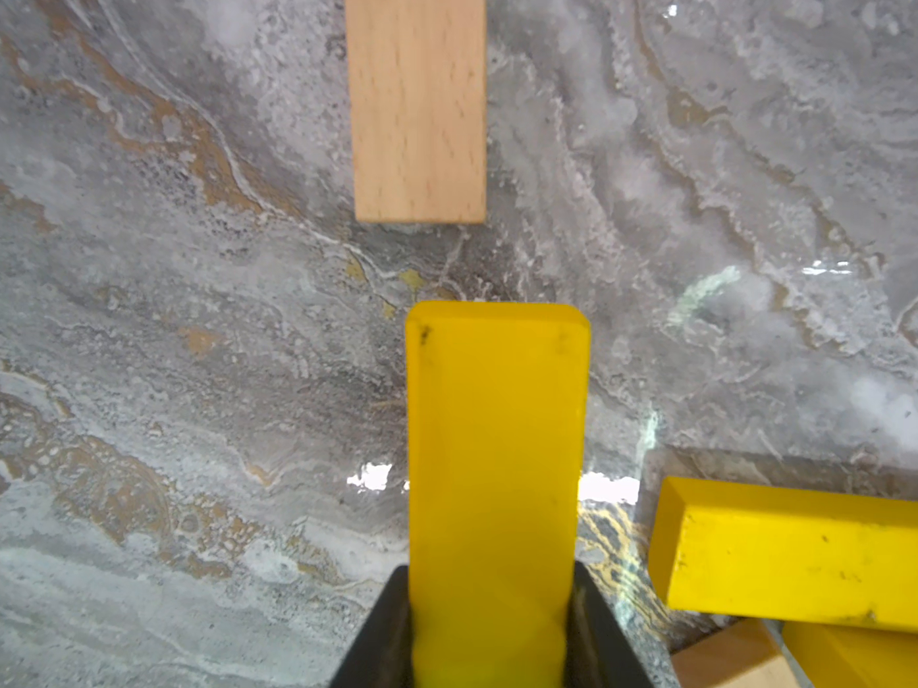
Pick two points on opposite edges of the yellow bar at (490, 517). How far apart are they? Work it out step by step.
True size ≈ 2.8 cm
Opposite edges: (410, 517), (577, 517)
Size in pixels = 577 − 410 = 167 px
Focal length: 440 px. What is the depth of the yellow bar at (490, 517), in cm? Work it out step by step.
Distance = focal length × true size ÷ size in pixels = 440 × 2.8 ÷ 167 = 7.4 cm
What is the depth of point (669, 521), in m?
0.12
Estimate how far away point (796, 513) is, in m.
0.11
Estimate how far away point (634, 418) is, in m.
0.12
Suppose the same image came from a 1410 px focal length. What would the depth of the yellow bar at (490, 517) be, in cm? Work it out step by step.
Distance = focal length × true size ÷ size in pixels = 1410 × 2.8 ÷ 167 = 23.6 cm
